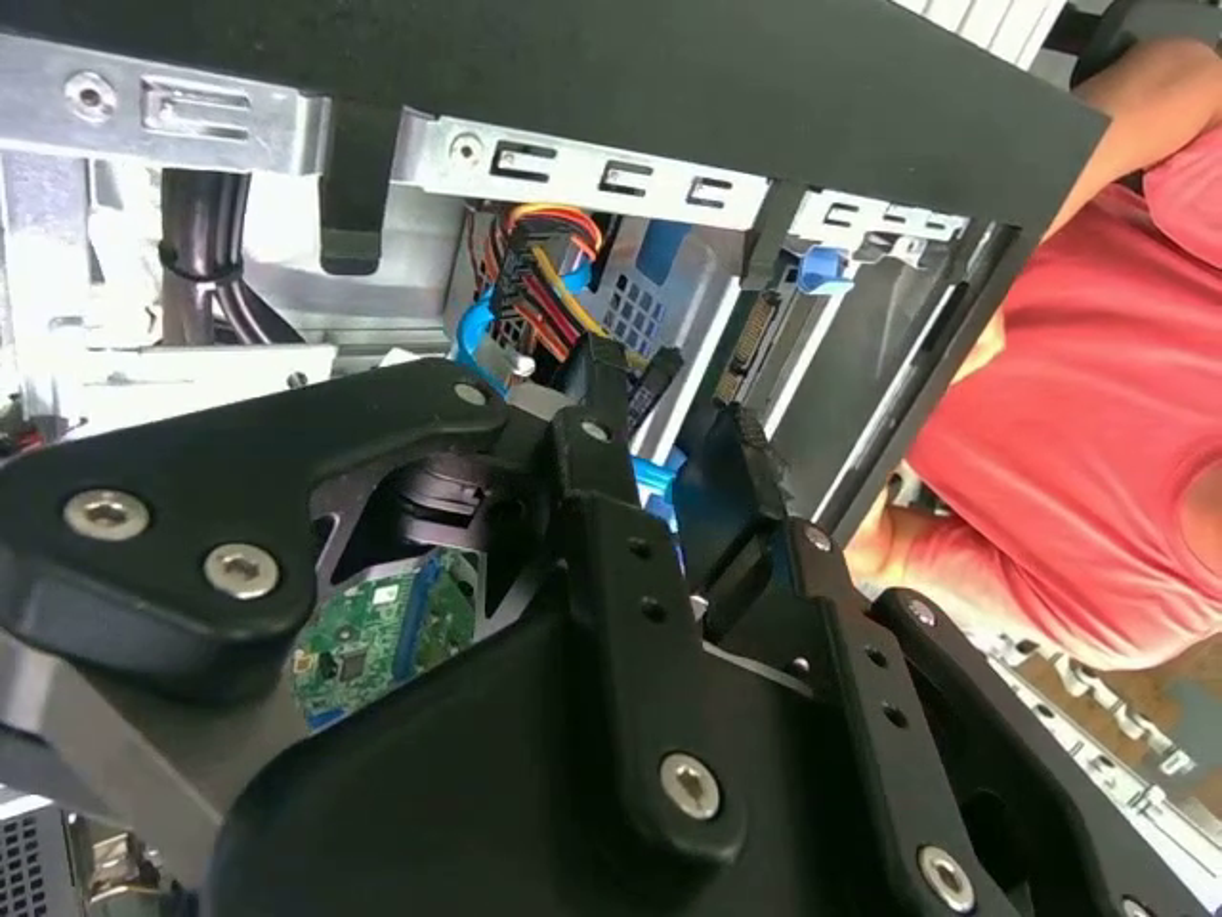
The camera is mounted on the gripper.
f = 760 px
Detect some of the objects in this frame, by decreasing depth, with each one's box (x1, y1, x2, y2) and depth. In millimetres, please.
1. green circuit board: [290, 550, 477, 728], 428 mm
2. blue plastic clip: [796, 245, 853, 296], 210 mm
3. multicolored wire bundle: [468, 203, 605, 363], 170 mm
4. black cable: [160, 168, 304, 346], 125 mm

